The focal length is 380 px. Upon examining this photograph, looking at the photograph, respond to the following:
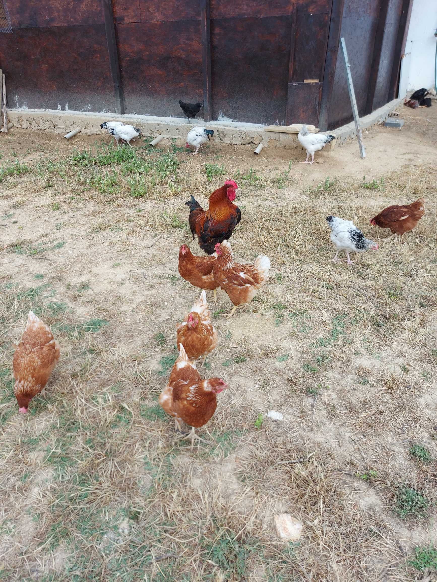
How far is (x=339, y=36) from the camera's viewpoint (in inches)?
299

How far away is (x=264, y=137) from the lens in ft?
28.4

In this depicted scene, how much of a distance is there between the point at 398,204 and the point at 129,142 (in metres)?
6.54

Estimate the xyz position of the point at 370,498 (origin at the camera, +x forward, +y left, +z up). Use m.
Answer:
(2.23, -0.90, -1.23)

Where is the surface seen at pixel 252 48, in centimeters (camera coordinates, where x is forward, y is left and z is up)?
(837, -77, 540)

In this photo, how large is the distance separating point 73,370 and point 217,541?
1.78 m

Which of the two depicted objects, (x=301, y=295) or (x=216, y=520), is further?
(x=301, y=295)

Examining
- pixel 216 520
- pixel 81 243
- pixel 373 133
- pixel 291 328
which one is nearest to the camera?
pixel 216 520

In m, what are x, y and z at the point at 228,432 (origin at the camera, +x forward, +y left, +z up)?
(2.62, -0.07, -0.99)

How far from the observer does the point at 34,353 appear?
9.09ft

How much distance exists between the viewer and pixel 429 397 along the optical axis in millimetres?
2859

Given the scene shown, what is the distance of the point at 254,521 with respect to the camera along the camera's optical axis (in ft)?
6.92

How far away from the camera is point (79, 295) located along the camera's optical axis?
13.4ft

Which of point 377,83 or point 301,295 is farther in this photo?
point 377,83

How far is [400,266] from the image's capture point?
4430mm

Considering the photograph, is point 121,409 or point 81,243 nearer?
point 121,409

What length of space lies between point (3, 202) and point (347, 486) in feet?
21.8

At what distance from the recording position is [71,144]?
10.0 meters

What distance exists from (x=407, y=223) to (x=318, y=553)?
4.10 metres

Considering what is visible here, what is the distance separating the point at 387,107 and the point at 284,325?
10.9m

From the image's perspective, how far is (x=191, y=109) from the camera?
29.9 ft

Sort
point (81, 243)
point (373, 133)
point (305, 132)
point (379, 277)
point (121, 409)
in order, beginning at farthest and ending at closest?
point (373, 133), point (305, 132), point (81, 243), point (379, 277), point (121, 409)

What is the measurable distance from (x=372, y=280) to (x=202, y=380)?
262cm
